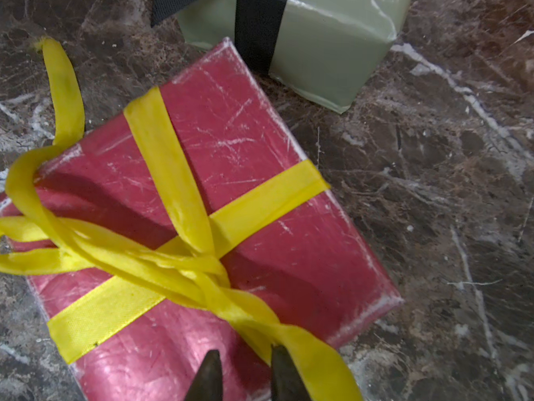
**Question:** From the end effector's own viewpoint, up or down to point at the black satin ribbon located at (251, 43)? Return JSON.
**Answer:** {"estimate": "up"}

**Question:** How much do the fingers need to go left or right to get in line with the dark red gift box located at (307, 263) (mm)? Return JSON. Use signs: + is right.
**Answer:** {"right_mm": 24}

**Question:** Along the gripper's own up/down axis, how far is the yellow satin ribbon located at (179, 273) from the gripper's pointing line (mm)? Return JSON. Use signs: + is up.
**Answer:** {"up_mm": 22}

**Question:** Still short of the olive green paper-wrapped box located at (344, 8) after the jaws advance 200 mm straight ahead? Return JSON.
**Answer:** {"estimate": false}

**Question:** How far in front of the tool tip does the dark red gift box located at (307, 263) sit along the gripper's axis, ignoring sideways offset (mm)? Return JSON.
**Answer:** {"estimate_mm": 26}

